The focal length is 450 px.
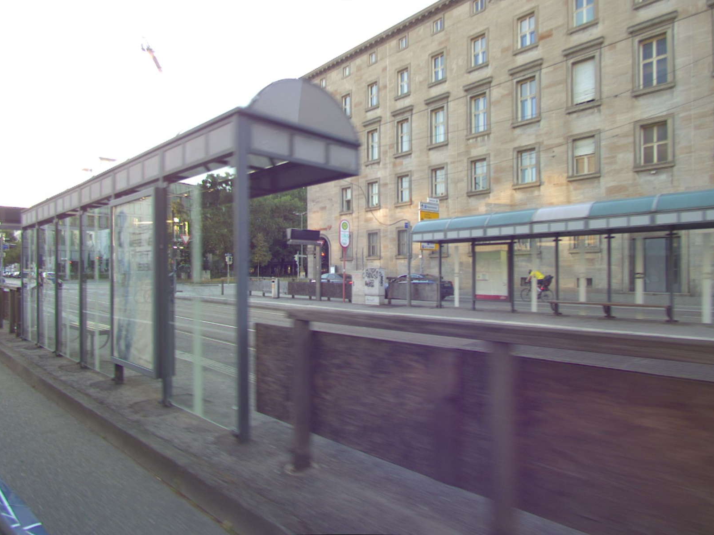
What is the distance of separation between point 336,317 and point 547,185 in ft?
59.7

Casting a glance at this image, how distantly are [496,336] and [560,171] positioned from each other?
63.6 feet

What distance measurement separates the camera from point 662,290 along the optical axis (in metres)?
22.9

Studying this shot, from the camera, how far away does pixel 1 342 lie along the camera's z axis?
8.71 m

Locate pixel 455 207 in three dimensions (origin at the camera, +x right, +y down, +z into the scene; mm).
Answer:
(6939, -4162, 31616)

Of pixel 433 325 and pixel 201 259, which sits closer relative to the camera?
pixel 201 259

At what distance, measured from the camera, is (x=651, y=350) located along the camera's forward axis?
827 centimetres

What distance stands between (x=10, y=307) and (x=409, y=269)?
39.4 ft

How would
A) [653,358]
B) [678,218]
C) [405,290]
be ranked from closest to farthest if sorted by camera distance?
[653,358] < [678,218] < [405,290]

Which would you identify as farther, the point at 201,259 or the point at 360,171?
the point at 360,171

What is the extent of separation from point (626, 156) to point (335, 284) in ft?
55.7

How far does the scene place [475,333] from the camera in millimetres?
11009

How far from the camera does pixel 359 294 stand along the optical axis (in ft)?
60.9

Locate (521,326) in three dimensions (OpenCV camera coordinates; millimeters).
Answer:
(4053, 1407, 11052)

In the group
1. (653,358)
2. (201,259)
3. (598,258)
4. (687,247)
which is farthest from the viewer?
(598,258)

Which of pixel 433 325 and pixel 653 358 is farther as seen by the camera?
pixel 433 325

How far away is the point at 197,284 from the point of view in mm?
3853

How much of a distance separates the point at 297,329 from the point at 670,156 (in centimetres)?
2135

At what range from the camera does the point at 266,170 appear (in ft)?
18.1

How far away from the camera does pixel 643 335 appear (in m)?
9.18

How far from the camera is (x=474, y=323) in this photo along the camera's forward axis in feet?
39.1

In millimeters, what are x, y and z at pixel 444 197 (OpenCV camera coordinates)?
(6282, -4895, 32191)

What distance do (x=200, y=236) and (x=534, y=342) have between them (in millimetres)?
7863
